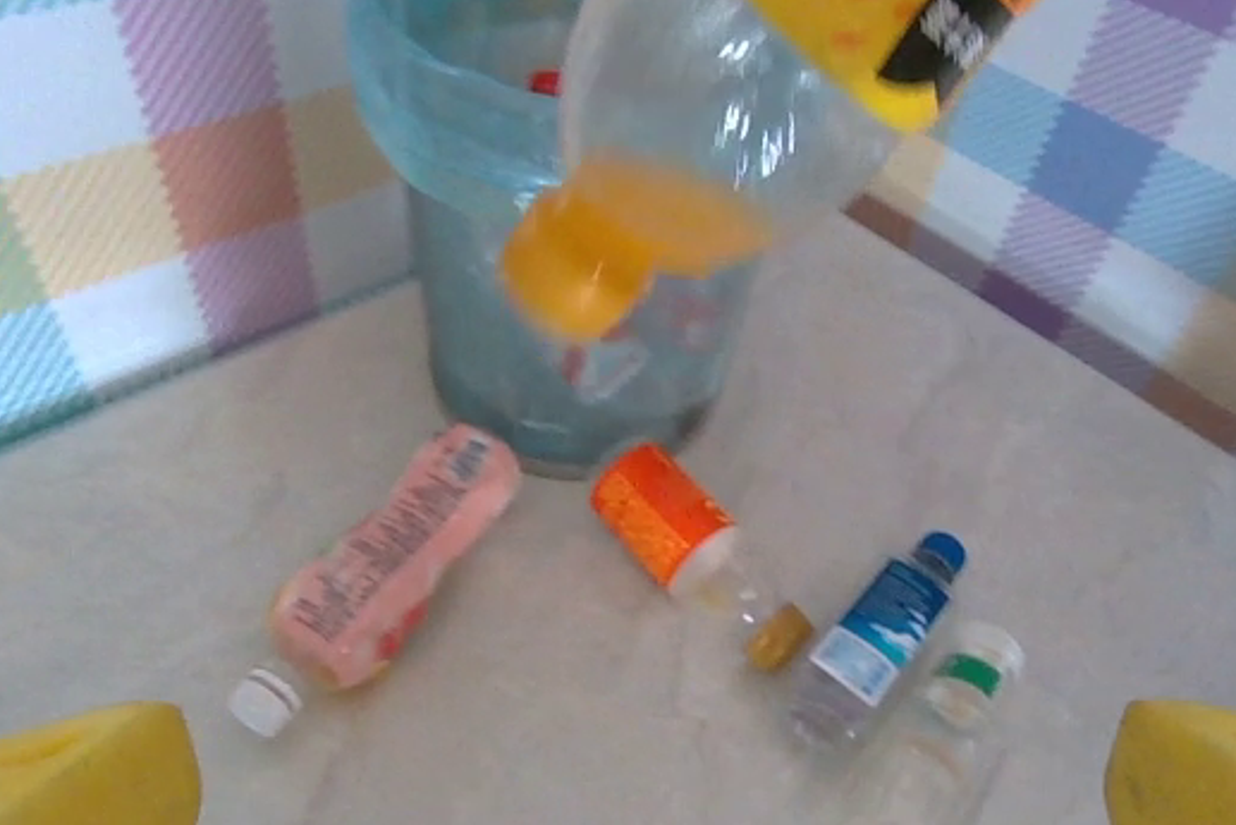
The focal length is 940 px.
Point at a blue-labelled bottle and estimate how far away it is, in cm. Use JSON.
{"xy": [852, 670], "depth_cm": 49.6}
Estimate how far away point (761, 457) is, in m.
0.671
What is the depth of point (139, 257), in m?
0.622
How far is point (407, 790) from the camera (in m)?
0.478
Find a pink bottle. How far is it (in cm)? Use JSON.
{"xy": [340, 620], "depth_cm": 47.5}
